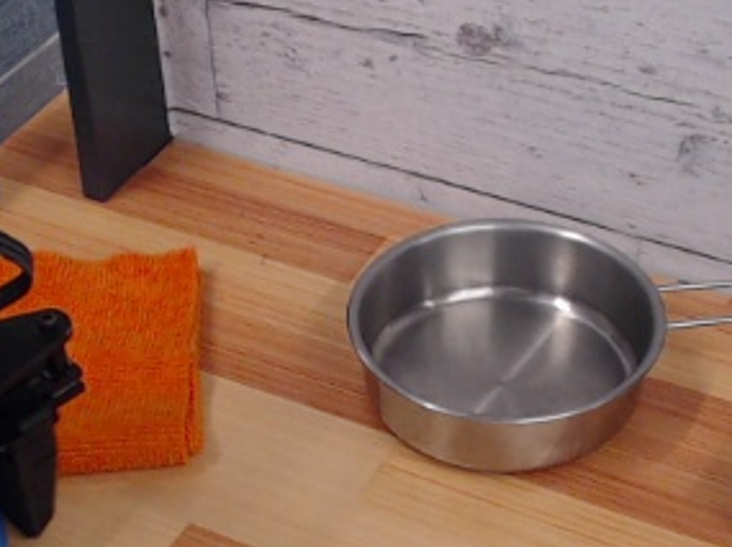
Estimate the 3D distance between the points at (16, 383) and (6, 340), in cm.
1.3
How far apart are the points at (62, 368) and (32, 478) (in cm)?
3.3
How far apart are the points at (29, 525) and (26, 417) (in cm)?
4.4
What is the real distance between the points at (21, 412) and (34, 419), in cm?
0.4
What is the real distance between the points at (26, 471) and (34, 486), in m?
0.009
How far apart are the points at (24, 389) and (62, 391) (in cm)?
1.6
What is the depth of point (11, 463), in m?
0.440
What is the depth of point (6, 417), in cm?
43.3
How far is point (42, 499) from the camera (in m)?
0.458
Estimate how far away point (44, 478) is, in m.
0.452
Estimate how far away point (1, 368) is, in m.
0.423
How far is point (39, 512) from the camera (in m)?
0.461
